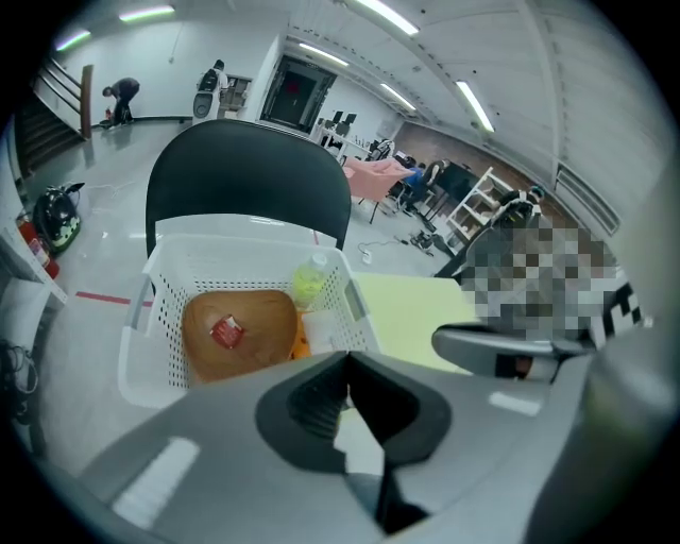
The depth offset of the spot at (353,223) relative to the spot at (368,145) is -78 cm.
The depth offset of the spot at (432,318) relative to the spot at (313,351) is 36 cm.
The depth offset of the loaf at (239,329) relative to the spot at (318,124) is -369 cm.
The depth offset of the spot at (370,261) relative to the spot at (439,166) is -178 cm.
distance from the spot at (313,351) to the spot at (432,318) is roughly 60 cm
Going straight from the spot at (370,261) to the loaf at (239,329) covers 126 cm.
